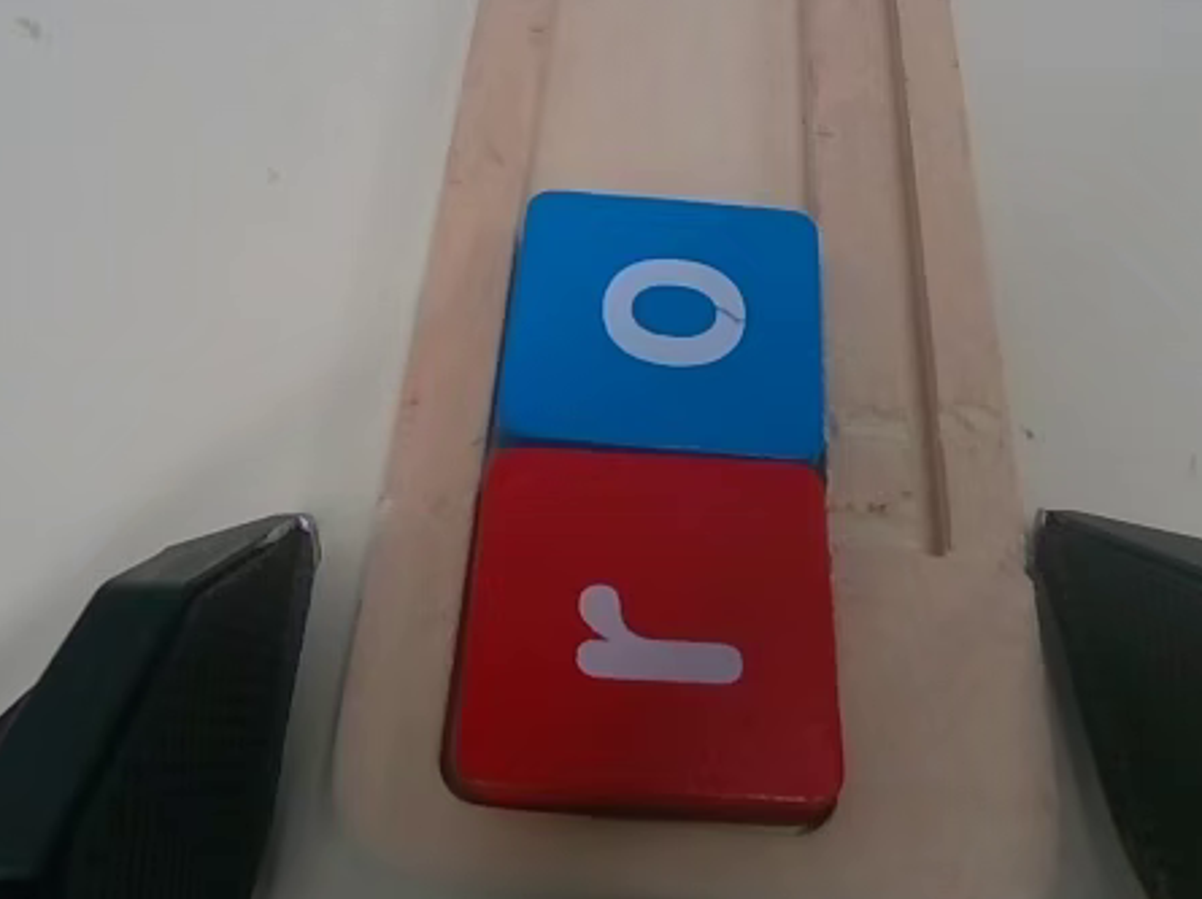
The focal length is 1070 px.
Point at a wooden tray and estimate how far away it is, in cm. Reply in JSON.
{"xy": [714, 17], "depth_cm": 14.1}
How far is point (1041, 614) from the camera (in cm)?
10.0
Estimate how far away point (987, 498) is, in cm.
10.5
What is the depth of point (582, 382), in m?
0.100
